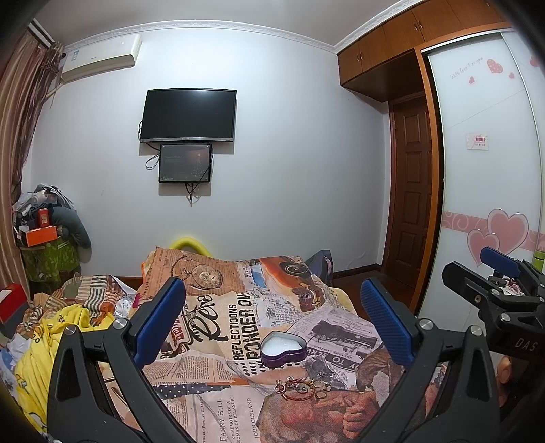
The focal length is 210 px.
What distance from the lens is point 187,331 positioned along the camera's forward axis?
422mm

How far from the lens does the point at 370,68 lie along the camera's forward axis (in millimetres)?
1342

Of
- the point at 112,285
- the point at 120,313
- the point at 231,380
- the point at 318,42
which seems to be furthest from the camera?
the point at 318,42

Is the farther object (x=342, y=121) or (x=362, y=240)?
(x=362, y=240)

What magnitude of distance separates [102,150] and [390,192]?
2.866 meters

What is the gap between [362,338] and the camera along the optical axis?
420 millimetres

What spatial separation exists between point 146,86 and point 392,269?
304.3 cm

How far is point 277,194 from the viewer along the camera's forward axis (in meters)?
1.753

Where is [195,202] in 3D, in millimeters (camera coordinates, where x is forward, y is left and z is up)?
(1542, 605, 136)

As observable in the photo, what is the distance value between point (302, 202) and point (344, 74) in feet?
4.696

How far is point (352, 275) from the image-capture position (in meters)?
2.200

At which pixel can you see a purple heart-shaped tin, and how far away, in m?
(283, 348), 0.390 m

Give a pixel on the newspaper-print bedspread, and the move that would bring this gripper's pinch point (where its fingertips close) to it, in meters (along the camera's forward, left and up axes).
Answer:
(218, 320), offset (0.373, 0.147, -0.237)

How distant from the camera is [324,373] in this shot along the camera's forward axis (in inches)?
12.71

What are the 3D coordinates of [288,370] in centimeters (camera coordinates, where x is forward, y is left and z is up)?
(34.1, -3.1, -30.3)

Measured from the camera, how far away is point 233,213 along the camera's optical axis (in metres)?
1.659

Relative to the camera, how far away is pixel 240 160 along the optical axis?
160.9 centimetres

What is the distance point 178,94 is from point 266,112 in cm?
75.3

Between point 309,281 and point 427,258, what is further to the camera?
point 427,258
